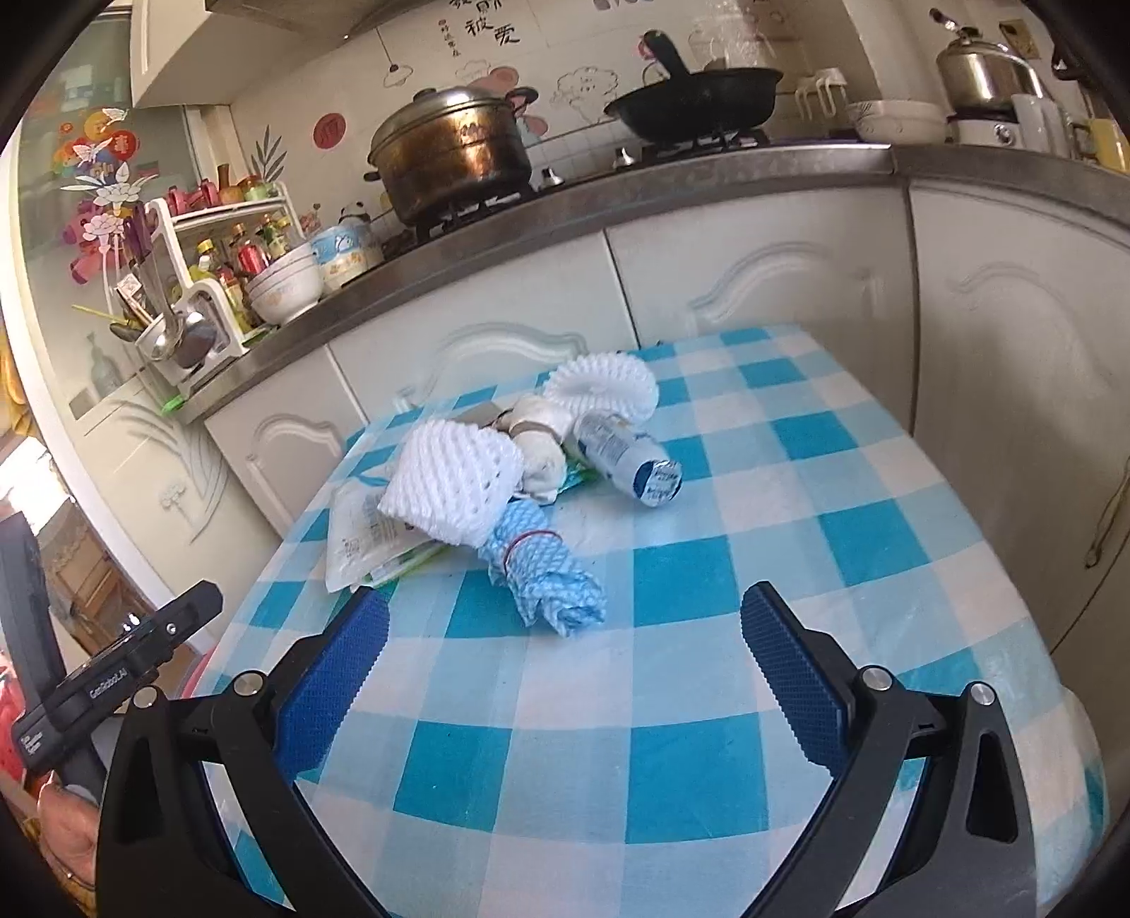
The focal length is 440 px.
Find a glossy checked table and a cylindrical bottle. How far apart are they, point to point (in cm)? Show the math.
Glossy checked table: pixel (705, 777), depth ≈ 13.7 cm
Cylindrical bottle: pixel (630, 458), depth ≈ 27.0 cm
Difference across the image ≈ 13.2 cm
Depth difference = 27.0 - 13.7 = 13.3 cm
Straight-line distance = √(difference across the image² + depth difference²) = √(13.2² + 13.3²) = 18.7 cm
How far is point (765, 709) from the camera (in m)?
0.152
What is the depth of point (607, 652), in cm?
20.4
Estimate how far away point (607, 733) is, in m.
0.167
